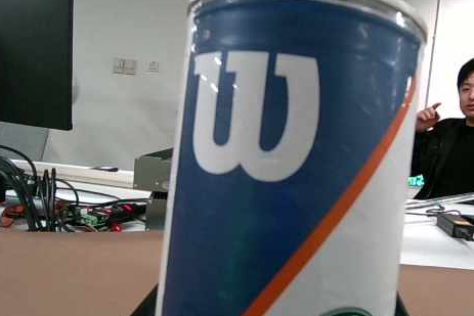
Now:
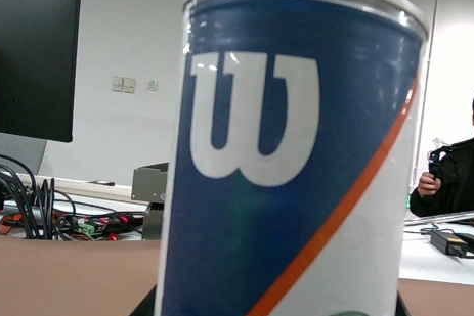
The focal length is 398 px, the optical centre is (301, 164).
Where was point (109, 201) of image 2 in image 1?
[112, 188]
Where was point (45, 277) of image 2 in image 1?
[48, 272]
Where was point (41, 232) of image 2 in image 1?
[44, 223]
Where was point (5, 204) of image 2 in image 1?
[7, 194]
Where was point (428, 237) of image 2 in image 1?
[434, 219]
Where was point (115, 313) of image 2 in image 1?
[117, 308]
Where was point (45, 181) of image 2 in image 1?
[46, 171]
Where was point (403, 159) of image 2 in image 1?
moved
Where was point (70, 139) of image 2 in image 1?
[69, 127]
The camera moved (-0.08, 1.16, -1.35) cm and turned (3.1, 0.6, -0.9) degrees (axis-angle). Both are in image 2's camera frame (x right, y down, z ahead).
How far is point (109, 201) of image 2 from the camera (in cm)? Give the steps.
Match in image 1: (112, 188)
Lens distortion: small
Without the rotation = (112, 188) rotated by (-3.1, -0.6, 0.9) degrees = (105, 207)
Shift in y = 207 - 201 = 6 px, too small to triangulate
Depth by eye ≈ 93.6 cm
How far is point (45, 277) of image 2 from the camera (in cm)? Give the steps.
Match in image 1: (48, 272)
Lens distortion: small
Without the rotation = (48, 272) rotated by (-3.1, -0.6, 0.9) degrees = (36, 292)
Shift in y = 292 - 277 = 15 px
Pixels from centre = 292 - 164 = 128 px
Depth = (focal length × move down - pixels from centre × move ahead) / shift = (398 × 1.16 - 128 × (-1.35)) / 15 = (461.68 - (-172.8)) / 15 = 634.48 / 15 = 42.3 cm
